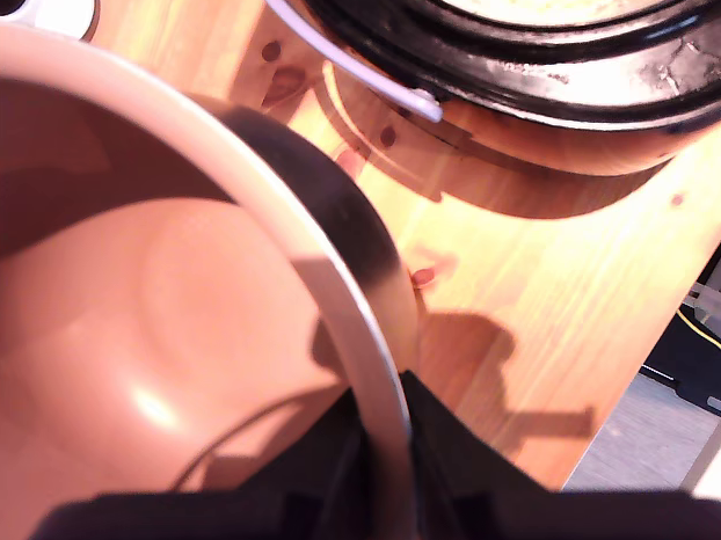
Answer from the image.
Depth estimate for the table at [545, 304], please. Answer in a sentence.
It's 289 mm away.
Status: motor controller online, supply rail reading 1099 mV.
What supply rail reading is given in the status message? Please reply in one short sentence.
The supply rail reading is 1099 mV.
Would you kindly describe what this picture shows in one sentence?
The picture shows a large pinkish-orange round container at the dark gripper, above a wooden surface on which another round vessel with a dark, glossy rim and a pale handle stands.
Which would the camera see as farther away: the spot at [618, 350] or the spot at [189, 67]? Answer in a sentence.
That's the spot at [189, 67].
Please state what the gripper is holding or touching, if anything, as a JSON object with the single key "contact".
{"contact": "the rim of a large round pinkish-orange container"}
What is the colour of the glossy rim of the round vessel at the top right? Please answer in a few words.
Black
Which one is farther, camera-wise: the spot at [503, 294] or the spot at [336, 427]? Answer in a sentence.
The spot at [503, 294] sits farther back.
